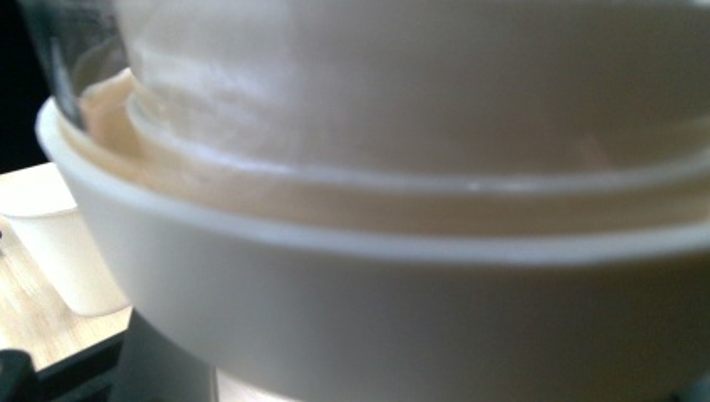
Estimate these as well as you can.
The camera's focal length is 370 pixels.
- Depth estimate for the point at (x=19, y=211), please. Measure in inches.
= 8.7
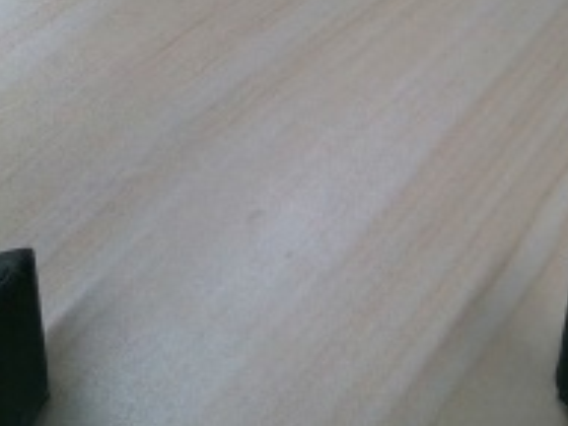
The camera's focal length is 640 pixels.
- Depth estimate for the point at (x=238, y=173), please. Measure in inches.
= 5.1
